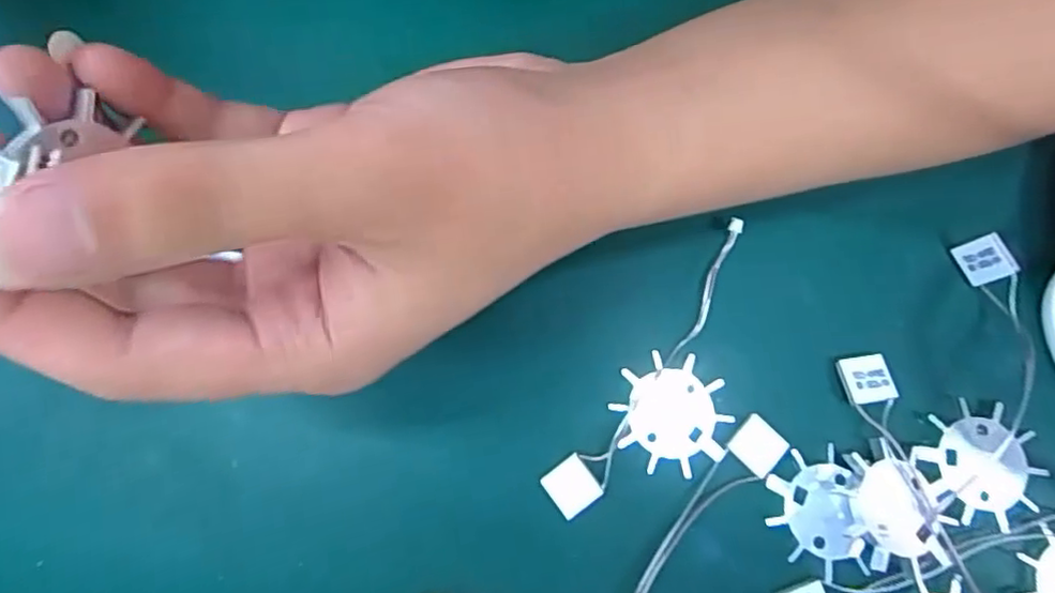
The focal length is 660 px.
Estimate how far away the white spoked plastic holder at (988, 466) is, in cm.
22.1
